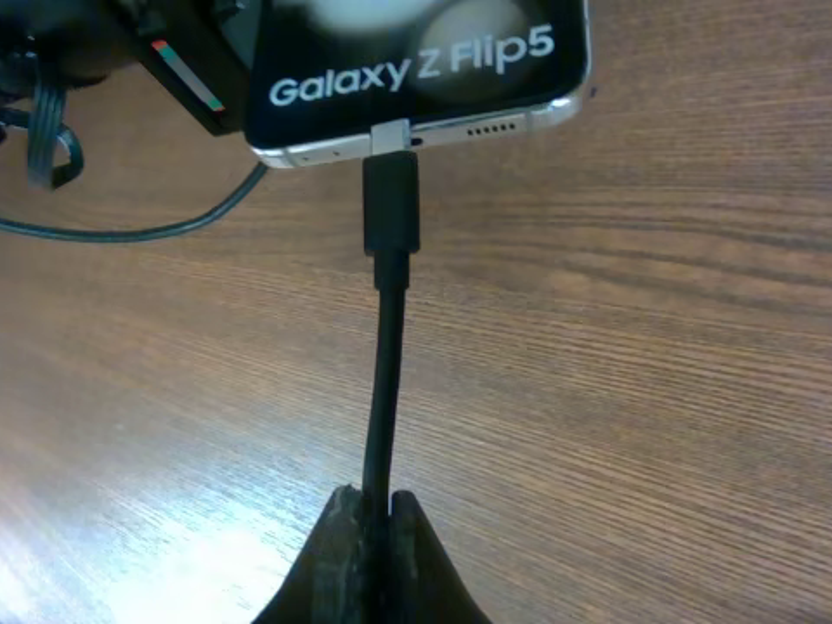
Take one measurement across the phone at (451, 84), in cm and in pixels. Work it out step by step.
Physical size ≈ 6.7 cm
Edges: (250, 84), (585, 84)
Apparent size = 585 - 250 = 335 px
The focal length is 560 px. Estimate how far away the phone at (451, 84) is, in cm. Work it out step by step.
Distance = focal length * physical size / apparent size = 560 * 6.7 / 335 = 11.2 cm
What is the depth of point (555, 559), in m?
0.208
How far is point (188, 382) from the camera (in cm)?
35.1
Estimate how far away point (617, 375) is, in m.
0.206
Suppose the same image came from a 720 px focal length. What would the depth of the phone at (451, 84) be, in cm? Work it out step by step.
Distance = focal length * physical size / apparent size = 720 * 6.7 / 335 = 14.4 cm
